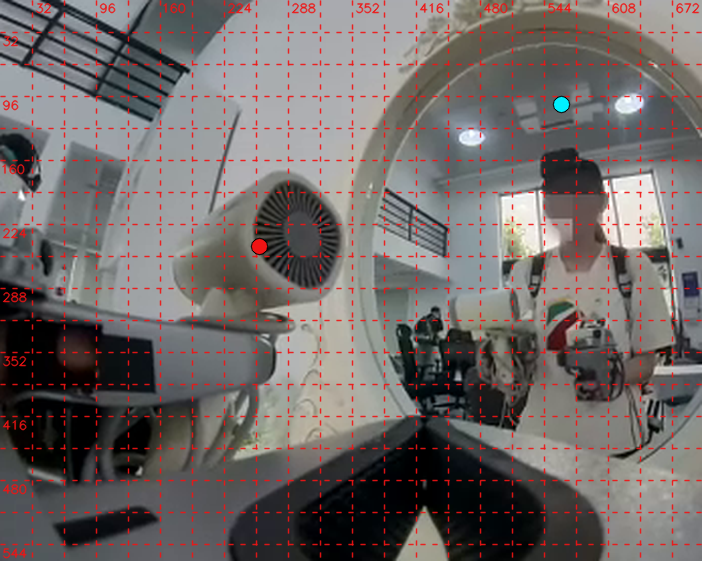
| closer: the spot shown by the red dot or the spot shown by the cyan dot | the spot shown by the red dot |
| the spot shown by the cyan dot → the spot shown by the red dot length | 398 mm |
